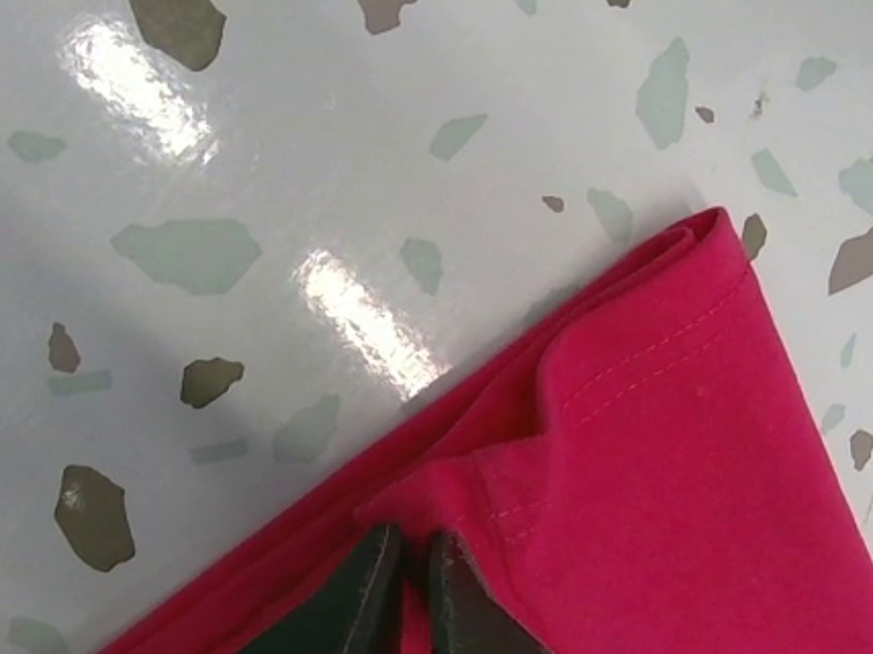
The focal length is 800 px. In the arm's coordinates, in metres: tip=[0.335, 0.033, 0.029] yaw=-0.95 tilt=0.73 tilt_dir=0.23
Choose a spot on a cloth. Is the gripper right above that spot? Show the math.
Cloth: at (671, 473)
Spot straight below the gripper: (385, 515)
Gap right in the picture ≈ 0.066 m
Gap up in the picture ≈ 0.006 m
Picture right, in the arm's axes = (cos(yaw), sin(yaw)) = (cos(-0.95), sin(-0.95)) = (0.582, -0.813)
Picture up, in the arm's axes = (-sin(yaw), cos(yaw)) = (0.813, 0.582)
Move = gap right * picture right + gap up * picture up = 0.066 * (0.582, -0.813) + 0.006 * (0.813, 0.582) = (0.043, -0.050) m
Target = tip + move = (0.335, 0.033) + (0.043, -0.050) = (0.378, -0.017) m
Distance to move = sqrt(0.043^2 + (-0.050)^2) = 0.066 m
Lined up (within 0.02 m)? 0.066 >= 0.02, so no
